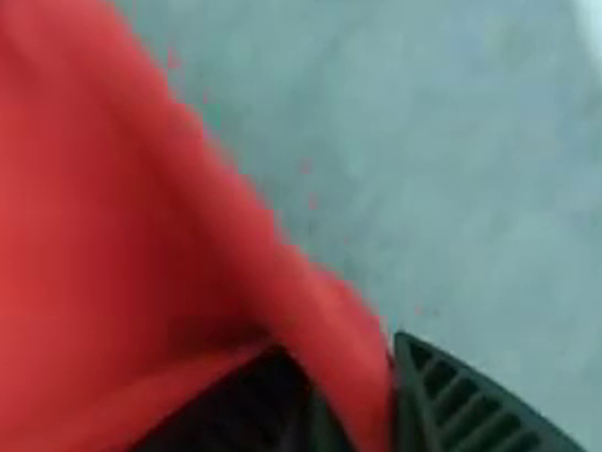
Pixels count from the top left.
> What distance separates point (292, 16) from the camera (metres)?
About 0.261 m.
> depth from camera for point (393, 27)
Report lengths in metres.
About 0.284 m.
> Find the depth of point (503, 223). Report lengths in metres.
About 0.317 m.
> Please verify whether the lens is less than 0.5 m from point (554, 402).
Yes.
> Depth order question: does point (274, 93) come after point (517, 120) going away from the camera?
No.
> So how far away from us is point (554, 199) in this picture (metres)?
About 0.333 m.
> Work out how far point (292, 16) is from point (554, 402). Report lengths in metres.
About 0.162 m.
